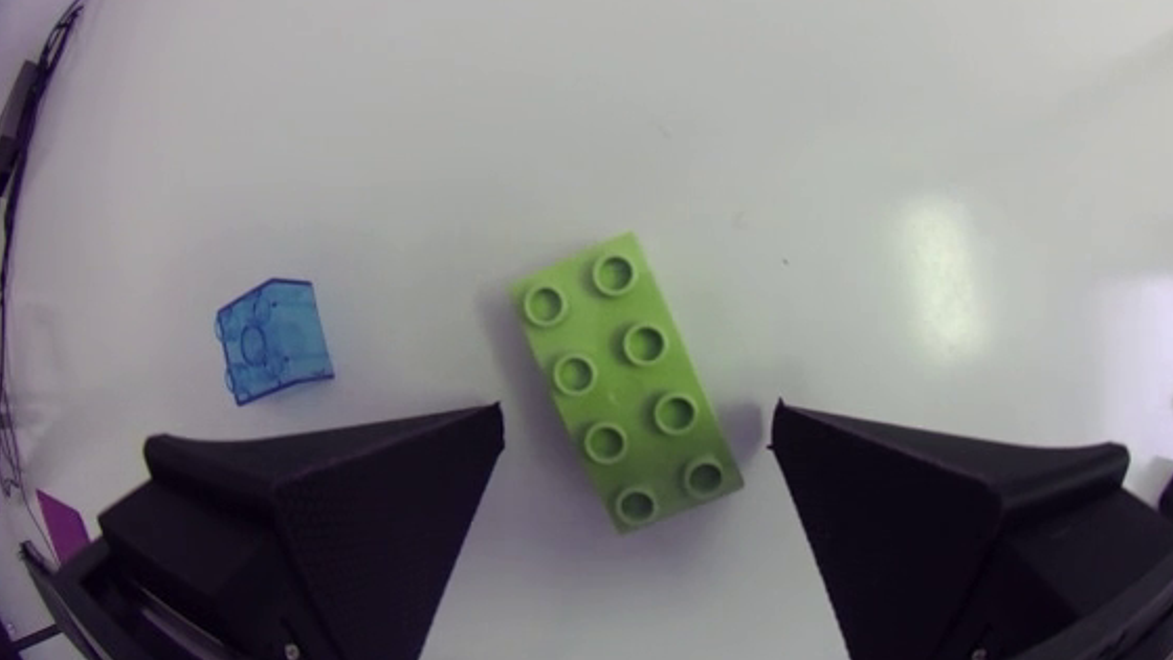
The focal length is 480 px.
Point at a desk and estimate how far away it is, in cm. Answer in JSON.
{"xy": [887, 120], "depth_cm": 12.0}
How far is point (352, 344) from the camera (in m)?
0.123
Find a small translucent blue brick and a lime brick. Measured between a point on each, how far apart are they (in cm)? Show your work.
Small translucent blue brick: at (269, 340), depth ≈ 10.5 cm
Lime brick: at (625, 380), depth ≈ 9.9 cm
Difference across the image ≈ 10.1 cm
Depth difference = 10.5 - 9.9 = 0.6 cm
Distance = √(difference across the image² + depth difference²) = √(10.1² + 0.6²) = 10.1 cm
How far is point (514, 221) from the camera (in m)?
0.122
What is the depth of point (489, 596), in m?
0.118
